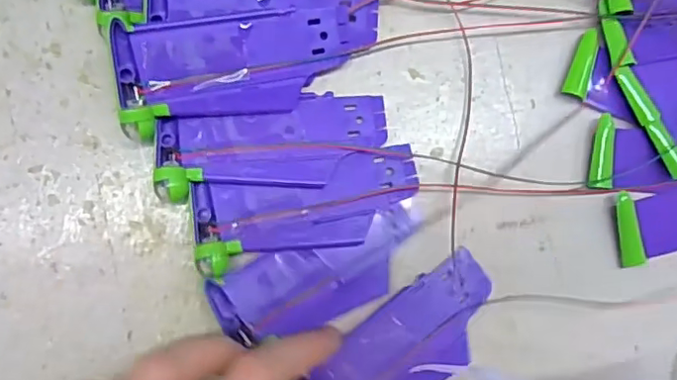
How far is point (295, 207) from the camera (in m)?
0.219
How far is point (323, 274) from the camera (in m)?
0.225
